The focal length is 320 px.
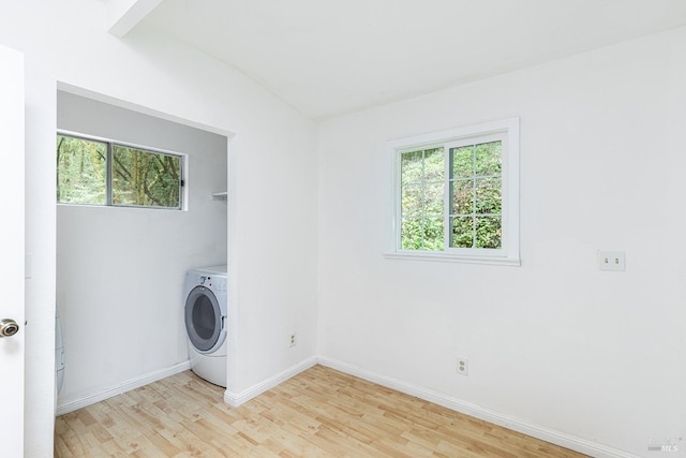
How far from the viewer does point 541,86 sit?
2.00 m

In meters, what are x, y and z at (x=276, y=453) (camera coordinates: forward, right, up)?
(1.86, -0.38, -1.29)

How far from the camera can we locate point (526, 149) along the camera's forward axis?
2049 millimetres

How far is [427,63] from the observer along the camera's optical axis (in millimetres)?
2111

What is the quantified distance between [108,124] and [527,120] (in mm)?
2963

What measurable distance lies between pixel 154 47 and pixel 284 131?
3.54 ft

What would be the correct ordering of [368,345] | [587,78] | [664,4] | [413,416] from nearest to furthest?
[664,4] → [587,78] → [413,416] → [368,345]

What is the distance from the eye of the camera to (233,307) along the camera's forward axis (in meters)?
2.37

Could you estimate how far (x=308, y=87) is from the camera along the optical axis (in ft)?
8.23

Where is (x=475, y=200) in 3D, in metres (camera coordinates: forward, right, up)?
(2.29, 0.94, 0.21)

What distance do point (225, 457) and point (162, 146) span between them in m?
2.38

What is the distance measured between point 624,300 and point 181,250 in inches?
126

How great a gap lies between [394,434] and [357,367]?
836 millimetres

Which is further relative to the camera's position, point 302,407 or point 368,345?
point 368,345

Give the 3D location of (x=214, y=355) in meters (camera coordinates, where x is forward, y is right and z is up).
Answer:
(2.61, -1.03, -1.02)

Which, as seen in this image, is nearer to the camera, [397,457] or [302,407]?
[397,457]

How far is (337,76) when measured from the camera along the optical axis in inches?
92.1

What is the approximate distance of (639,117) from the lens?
1.73 metres

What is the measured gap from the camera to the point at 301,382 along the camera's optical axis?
2713mm

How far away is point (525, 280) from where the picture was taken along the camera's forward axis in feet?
6.73

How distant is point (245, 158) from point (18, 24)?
1264 millimetres

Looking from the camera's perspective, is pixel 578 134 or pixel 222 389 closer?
pixel 578 134

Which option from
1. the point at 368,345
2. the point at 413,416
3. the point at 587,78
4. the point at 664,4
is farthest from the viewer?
the point at 368,345
